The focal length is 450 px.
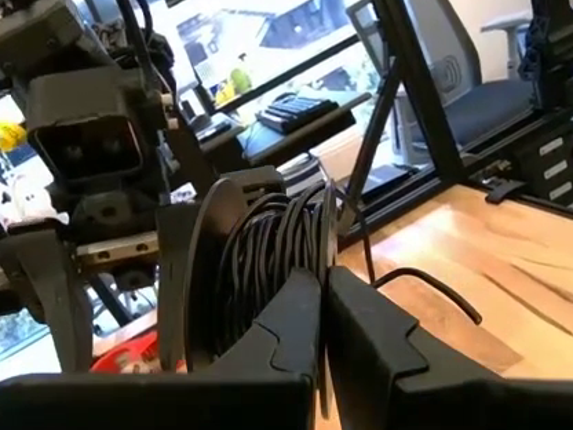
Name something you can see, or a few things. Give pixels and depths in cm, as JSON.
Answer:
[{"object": "spool", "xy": [238, 273], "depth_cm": 12.6}]

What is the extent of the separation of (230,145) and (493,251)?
0.66m

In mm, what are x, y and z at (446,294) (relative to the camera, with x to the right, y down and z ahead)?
(186, 92, 525)

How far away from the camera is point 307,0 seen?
10.996 feet

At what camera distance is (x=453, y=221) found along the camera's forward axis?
0.66 metres

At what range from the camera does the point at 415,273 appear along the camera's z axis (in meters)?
0.59

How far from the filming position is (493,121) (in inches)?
62.43

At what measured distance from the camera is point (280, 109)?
1.25m

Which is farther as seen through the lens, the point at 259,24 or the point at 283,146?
the point at 259,24

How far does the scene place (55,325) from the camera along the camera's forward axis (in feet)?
0.61

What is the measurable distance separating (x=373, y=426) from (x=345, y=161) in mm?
3296

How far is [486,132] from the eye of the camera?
0.82 metres

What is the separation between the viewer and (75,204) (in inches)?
8.90

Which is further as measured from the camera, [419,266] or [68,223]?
[419,266]

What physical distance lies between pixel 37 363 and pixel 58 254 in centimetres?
331.4

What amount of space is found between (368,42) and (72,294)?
6.145ft

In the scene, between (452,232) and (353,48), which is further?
(353,48)

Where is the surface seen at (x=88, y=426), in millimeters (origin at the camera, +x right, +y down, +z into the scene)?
(-16, 17, 35)
